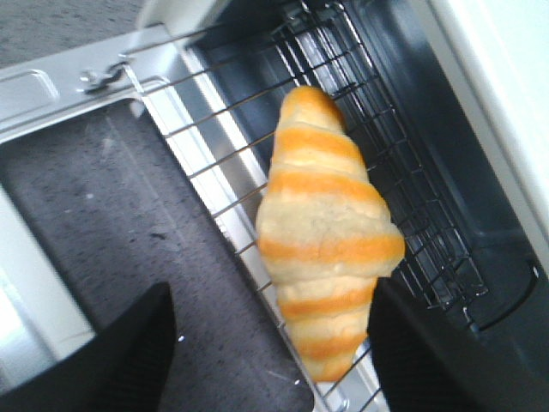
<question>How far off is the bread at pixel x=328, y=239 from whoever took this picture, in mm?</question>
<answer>Its depth is about 193mm.</answer>
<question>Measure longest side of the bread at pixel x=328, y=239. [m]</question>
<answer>My estimate is 0.134m.</answer>
